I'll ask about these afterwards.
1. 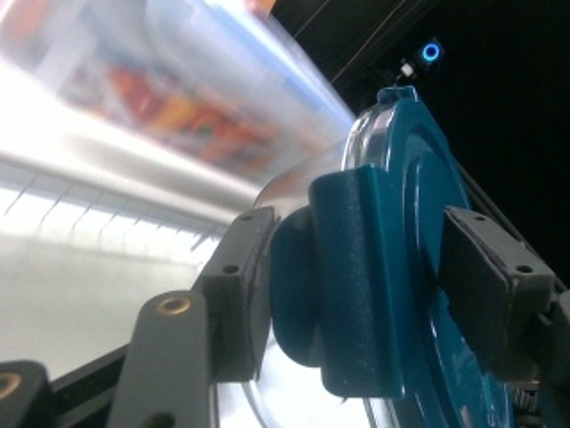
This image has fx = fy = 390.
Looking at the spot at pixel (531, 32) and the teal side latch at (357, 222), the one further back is the spot at pixel (531, 32).
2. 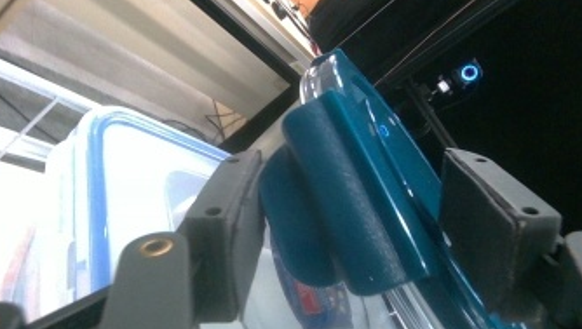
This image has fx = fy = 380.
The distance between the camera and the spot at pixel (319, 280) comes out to 88 mm.
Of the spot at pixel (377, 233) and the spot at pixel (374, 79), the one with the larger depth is the spot at pixel (374, 79).
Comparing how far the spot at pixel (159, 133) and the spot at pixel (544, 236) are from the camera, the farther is the spot at pixel (159, 133).
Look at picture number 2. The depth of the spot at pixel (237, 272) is 78 mm.
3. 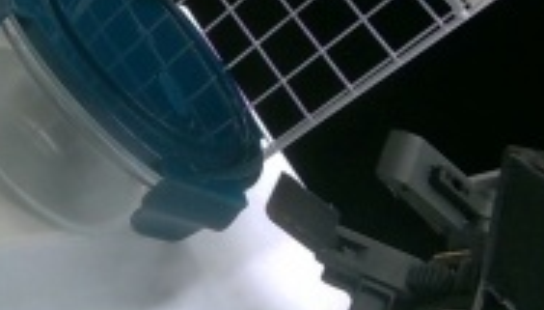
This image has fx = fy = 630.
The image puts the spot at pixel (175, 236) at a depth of 238 mm.
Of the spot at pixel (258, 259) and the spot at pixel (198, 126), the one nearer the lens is the spot at pixel (198, 126).
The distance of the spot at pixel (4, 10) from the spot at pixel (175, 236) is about 104 mm.
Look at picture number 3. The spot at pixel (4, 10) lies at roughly 195 mm from the camera.
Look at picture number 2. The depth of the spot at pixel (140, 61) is 1527 mm.
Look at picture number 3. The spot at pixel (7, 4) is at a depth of 194 mm.
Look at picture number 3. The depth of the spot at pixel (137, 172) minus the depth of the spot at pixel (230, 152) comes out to -56 mm.
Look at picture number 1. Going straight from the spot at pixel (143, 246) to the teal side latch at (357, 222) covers 367 mm.
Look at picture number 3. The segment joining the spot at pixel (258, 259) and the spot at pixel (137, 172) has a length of 235 mm.
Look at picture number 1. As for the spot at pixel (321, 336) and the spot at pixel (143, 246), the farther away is the spot at pixel (143, 246).
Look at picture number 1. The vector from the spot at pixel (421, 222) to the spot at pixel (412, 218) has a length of 7 mm.
